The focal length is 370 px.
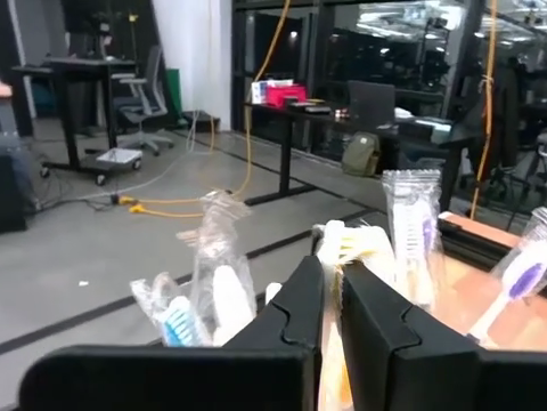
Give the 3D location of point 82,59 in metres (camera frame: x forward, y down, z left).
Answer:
(2.910, -1.118, 1.465)

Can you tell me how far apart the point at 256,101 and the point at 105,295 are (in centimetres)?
157.4

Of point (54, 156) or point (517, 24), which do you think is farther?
point (54, 156)

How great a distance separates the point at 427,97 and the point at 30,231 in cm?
322.6

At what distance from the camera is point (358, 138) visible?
352.7cm

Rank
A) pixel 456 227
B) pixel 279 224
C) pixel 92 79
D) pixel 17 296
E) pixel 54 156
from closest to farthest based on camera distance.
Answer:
pixel 456 227 < pixel 17 296 < pixel 279 224 < pixel 92 79 < pixel 54 156

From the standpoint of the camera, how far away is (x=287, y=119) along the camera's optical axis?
107.57 inches

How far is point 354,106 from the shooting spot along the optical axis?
2202mm

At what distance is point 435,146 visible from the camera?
5.866ft

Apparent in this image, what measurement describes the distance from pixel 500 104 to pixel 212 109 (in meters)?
3.79

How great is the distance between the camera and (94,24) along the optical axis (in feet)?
9.84

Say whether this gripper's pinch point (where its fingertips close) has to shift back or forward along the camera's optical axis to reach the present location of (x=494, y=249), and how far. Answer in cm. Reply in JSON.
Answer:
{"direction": "forward", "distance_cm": 43.4}

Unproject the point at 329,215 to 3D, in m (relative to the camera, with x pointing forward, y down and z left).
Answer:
(2.825, 0.075, -0.438)

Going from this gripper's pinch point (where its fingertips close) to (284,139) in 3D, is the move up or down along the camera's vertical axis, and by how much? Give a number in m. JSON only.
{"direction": "up", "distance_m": 0.533}

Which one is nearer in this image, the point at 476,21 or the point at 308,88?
the point at 476,21

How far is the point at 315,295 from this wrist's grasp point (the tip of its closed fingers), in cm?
3.1

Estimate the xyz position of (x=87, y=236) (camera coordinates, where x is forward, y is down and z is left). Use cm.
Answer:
(234.6, 19.6, 115.5)

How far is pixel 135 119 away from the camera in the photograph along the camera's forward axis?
12.775 ft

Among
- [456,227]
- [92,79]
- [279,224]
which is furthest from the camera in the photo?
[92,79]

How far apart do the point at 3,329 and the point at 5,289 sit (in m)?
0.32

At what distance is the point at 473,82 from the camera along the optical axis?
2921 mm

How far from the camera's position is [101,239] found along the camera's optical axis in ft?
7.62

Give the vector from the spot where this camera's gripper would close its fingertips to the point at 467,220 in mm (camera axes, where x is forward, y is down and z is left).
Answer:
(565, 9, -351)

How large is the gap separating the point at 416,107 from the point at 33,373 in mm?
3679

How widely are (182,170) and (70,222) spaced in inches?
51.80

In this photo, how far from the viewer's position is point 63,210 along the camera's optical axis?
8.741 feet

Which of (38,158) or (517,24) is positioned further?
(38,158)
